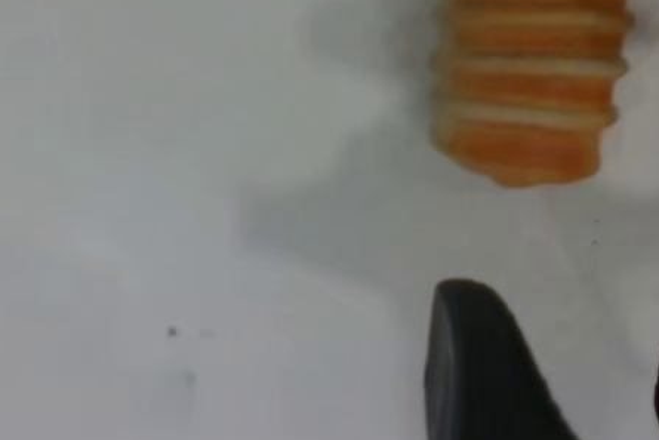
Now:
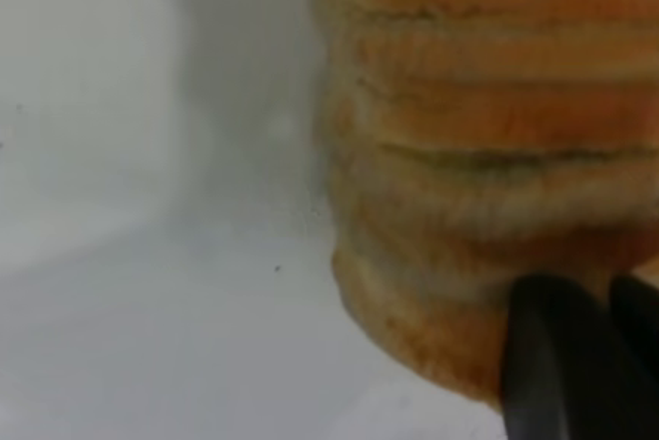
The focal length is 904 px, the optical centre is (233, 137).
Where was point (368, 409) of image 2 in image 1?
[448, 230]
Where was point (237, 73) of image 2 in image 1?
[400, 61]
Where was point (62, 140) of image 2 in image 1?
[320, 84]
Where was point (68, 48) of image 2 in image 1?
[328, 44]
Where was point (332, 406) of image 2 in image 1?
[430, 226]
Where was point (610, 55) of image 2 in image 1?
[528, 42]
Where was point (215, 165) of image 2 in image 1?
[386, 102]
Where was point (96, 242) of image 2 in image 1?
[329, 132]
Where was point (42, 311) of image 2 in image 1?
[301, 161]
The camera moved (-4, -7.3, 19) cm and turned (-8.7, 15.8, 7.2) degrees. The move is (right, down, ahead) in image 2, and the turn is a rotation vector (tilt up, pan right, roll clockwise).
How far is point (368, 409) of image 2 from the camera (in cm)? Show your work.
In image 1: (448, 230)
Lens distortion: small
Without the rotation = (448, 230) rotated by (8.7, -15.8, -7.2) degrees = (196, 80)
Parallax in y = 80 - 409 = -329 px
Pixels from centre = 80 - 137 = -57 px
Depth = (focal length * move down - pixels from centre * move ahead) / parallax = (904 * (-7.3) - (-57) * 19) / (-329) = (-6599.2 - (-1083)) / (-329) = -5516.2 / (-329) = 16.8 cm
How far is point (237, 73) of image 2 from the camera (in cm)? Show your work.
In image 1: (400, 61)
Lens distortion: small
Without the rotation = (400, 61) rotated by (8.7, -15.8, -7.2) degrees = (130, -84)
Parallax in y = -84 - 73 = -157 px
Pixels from centre = -84 - 137 = -221 px
Depth = (focal length * move down - pixels from centre * move ahead) / parallax = (904 * (-7.3) - (-221) * 19) / (-157) = (-6599.2 - (-4199)) / (-157) = -2400.2 / (-157) = 15.3 cm
